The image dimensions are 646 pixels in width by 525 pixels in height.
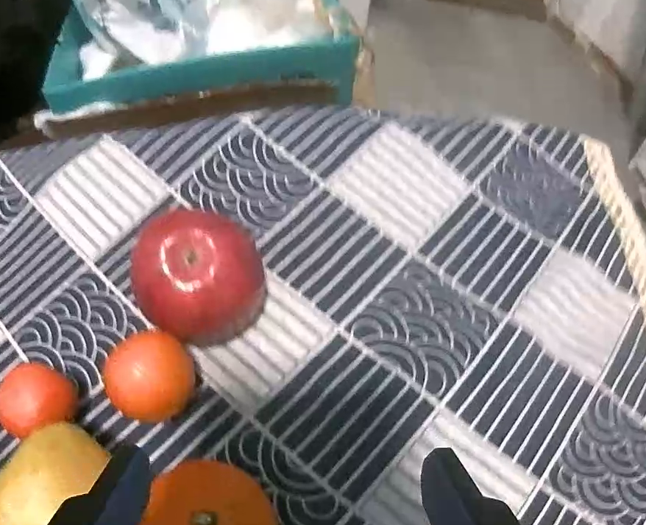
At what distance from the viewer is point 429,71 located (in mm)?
1124

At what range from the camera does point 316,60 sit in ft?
1.518

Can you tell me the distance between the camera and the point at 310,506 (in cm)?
20.1

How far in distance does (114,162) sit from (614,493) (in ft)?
1.260

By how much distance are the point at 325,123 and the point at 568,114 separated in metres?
1.071

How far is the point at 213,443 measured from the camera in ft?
0.713

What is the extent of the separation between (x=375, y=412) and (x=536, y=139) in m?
0.252

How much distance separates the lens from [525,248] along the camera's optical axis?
29.1 cm

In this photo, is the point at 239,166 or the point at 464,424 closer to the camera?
the point at 464,424

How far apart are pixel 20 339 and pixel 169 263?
0.125 meters

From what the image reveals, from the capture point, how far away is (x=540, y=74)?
1193mm

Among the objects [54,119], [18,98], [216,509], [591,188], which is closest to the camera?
[216,509]

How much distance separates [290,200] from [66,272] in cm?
15.7

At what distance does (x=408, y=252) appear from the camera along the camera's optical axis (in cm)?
28.9

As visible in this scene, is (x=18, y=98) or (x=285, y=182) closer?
(x=285, y=182)

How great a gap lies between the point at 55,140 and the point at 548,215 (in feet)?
1.673

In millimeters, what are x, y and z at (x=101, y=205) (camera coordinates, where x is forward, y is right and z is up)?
(288, -151, 44)

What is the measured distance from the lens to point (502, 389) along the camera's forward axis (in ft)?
0.783

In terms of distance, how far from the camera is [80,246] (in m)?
0.276

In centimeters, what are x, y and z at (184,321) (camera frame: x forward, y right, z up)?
(21.5, -6.8, -2.8)

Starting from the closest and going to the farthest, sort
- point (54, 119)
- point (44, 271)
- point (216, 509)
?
point (216, 509) → point (44, 271) → point (54, 119)

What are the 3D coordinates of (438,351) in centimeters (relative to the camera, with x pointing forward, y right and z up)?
(25.1, 6.6, -4.9)
